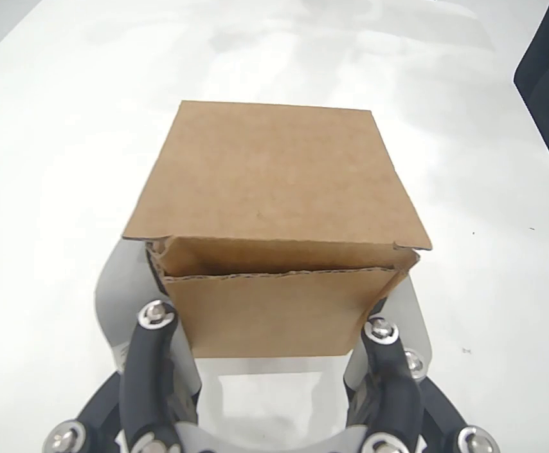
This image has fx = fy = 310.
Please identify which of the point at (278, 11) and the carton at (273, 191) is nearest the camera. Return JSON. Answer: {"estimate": "carton at (273, 191)"}
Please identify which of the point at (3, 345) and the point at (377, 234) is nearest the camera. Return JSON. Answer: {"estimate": "point at (377, 234)"}
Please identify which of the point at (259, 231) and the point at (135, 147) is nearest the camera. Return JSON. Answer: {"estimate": "point at (259, 231)"}
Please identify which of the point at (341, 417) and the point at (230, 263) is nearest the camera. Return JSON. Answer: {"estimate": "point at (230, 263)"}
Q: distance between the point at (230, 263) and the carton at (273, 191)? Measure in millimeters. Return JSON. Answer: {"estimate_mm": 24}
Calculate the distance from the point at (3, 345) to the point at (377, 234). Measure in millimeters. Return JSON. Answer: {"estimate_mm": 225}
